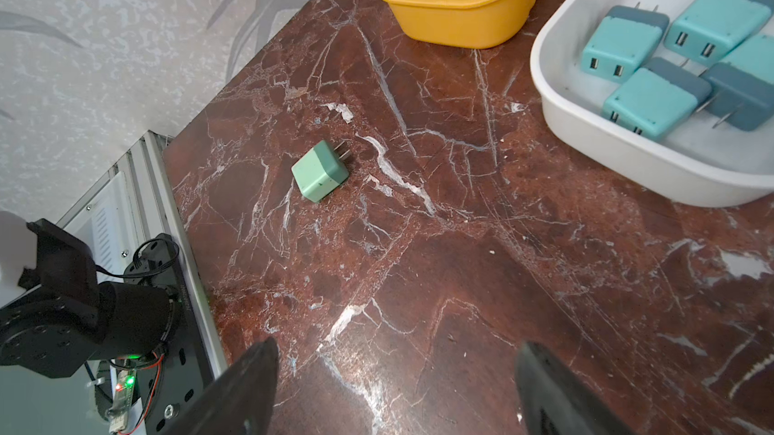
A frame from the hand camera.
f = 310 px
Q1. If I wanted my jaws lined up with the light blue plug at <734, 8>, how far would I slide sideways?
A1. right: 23.0 centimetres

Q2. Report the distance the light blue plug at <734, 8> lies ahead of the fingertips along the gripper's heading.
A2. 17.6 centimetres

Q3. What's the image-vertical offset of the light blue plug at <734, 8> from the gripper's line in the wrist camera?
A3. up: 9.2 centimetres

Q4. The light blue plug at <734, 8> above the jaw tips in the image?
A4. yes

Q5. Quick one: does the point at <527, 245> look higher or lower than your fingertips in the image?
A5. higher

